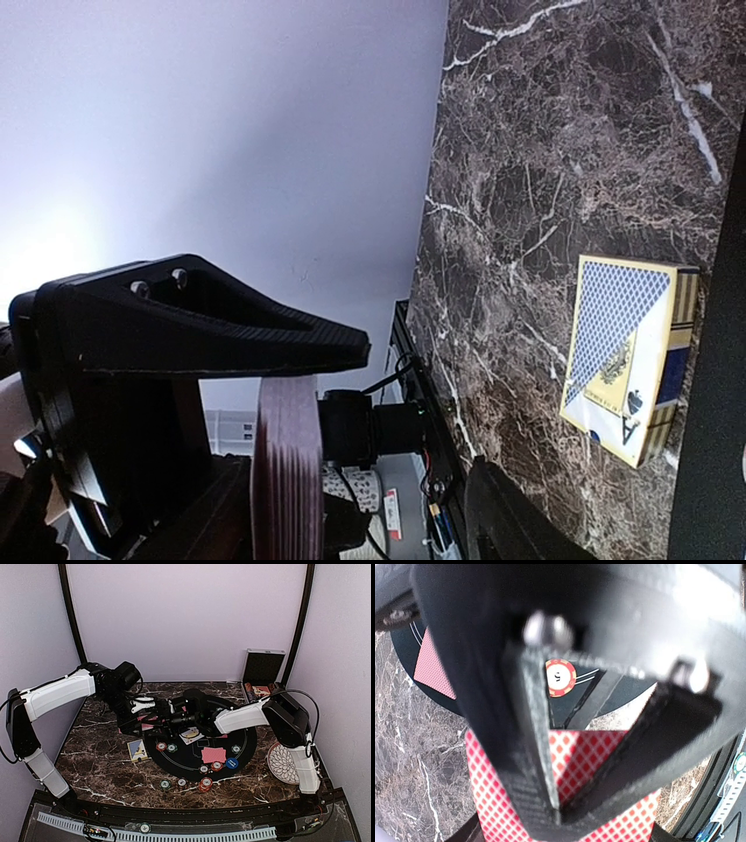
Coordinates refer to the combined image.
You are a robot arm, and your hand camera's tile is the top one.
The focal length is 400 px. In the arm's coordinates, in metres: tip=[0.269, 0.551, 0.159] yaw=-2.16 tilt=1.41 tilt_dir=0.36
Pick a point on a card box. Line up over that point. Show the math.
Card box: pixel (629, 356)
Going straight down, the gripper lands at: (699, 412)
Gap right in the picture ≈ -0.029 m
Gap up in the picture ≈ 0.026 m
Picture right, in the arm's axes = (cos(yaw), sin(yaw)) = (cos(-2.16), sin(-2.16)) = (-0.556, -0.831)
Picture up, in the arm's axes = (-sin(yaw), cos(yaw)) = (0.831, -0.556)
Move = gap right × picture right + gap up × picture up = -0.029 × (-0.556, -0.831) + 0.026 × (0.831, -0.556) = (0.038, 0.010) m
New position = tip + move = (0.269, 0.551) + (0.038, 0.010) = (0.307, 0.561) m
Length of the move = √(0.038² + 0.010²) = 0.039 m
Lined up before the move (within 0.02 m)? 0.039 ≥ 0.02, so no
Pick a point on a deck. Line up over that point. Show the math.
Deck: pixel (286, 466)
Going straight down, the gripper lands at: (699, 412)
Gap right in the picture ≈ 0.025 m (measured in the arm's xy plane; from this camera angle, the point appears left of the landing spot)
Gap up in the picture ≈ 0.013 m (measured in the arm's xy plane; from this camera angle, the point appears below the landing spot)
Picture right, in the arm's axes = (cos(yaw), sin(yaw)) = (cos(-2.16), sin(-2.16)) = (-0.556, -0.831)
Picture up, in the arm's axes = (-sin(yaw), cos(yaw)) = (0.831, -0.556)
Move = gap right × picture right + gap up × picture up = 0.025 × (-0.556, -0.831) + 0.013 × (0.831, -0.556) = (-0.003, -0.028) m
New position = tip + move = (0.269, 0.551) + (-0.003, -0.028) = (0.266, 0.523) m
Length of the move = √((-0.003)² + (-0.028)²) = 0.028 m
Lined up before the move (within 0.02 m)? 0.028 ≥ 0.02, so no
